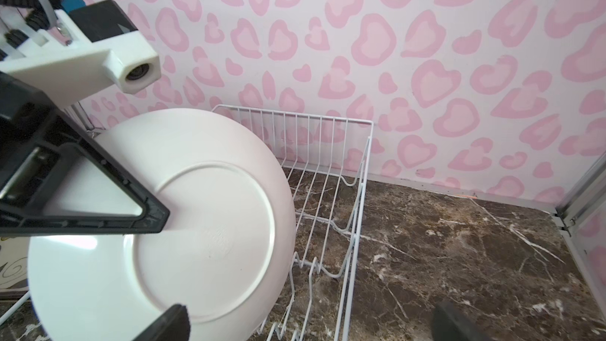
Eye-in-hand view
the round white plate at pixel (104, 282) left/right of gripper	left
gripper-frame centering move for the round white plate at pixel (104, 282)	left: 12.0 centimetres, then down: 2.9 centimetres
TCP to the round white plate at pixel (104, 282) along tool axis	4.0 centimetres
